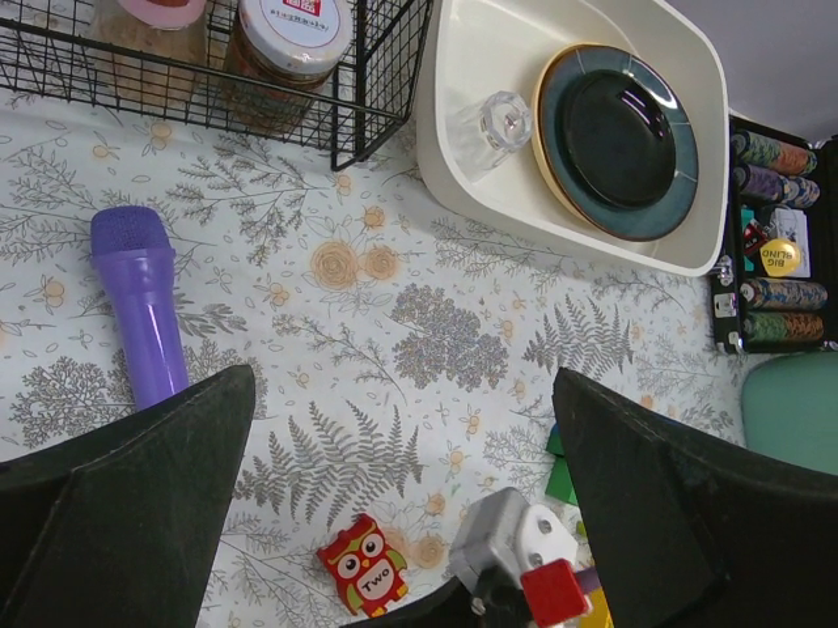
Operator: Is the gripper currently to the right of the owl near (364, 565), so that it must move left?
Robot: yes
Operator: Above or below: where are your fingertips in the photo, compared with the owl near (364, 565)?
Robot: above
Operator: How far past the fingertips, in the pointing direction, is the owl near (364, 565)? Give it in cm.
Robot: 2.2 cm
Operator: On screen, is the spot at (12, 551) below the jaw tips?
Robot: yes
